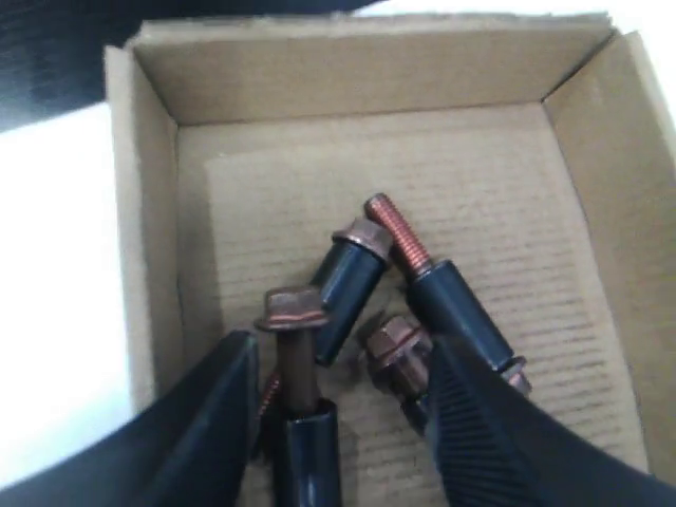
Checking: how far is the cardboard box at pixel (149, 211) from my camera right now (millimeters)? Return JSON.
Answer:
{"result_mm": 133}
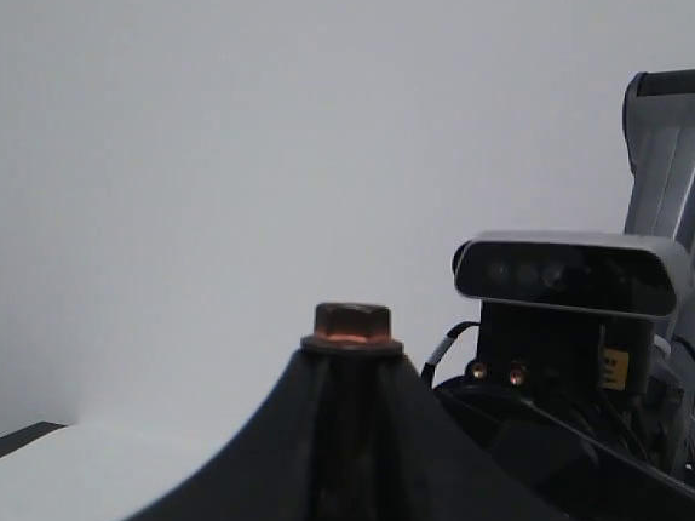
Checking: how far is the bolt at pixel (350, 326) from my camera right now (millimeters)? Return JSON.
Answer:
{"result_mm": 112}
